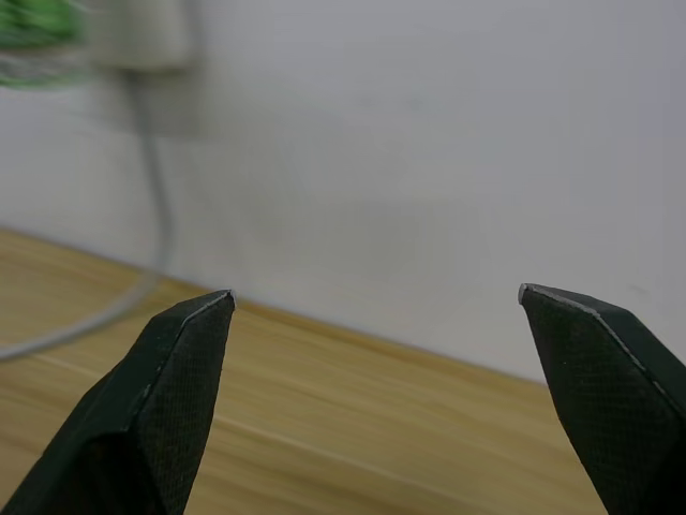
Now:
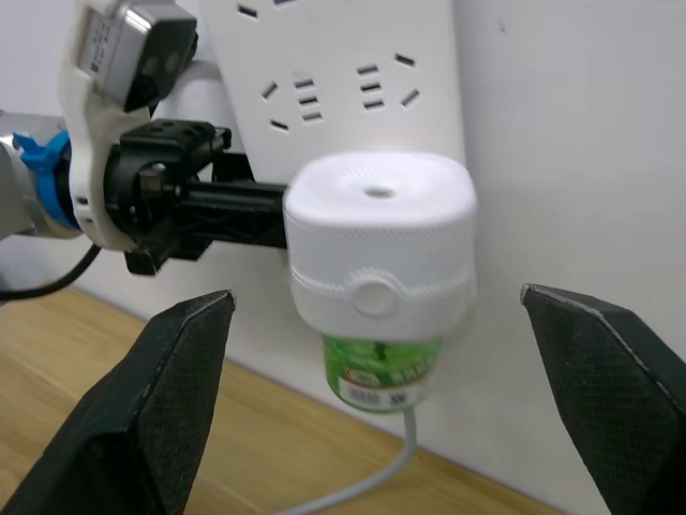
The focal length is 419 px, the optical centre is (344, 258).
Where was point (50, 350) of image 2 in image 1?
out of view
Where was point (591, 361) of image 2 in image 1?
on the gripper
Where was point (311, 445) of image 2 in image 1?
[85, 292]
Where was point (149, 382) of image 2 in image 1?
on the gripper
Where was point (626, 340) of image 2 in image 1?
on the gripper
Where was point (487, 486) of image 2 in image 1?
[264, 312]
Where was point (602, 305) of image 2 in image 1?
on the gripper
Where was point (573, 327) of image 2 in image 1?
on the gripper
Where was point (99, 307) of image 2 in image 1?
out of view
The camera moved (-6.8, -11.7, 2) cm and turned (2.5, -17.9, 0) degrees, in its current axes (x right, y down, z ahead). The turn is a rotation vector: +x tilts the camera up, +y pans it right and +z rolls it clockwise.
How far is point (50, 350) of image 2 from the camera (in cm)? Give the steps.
Match in image 1: out of view, so can't triangulate
Depth ≈ 47.8 cm
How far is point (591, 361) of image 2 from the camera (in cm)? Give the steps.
Match in image 1: it moves with the camera, so can't triangulate
Depth ≈ 7.7 cm
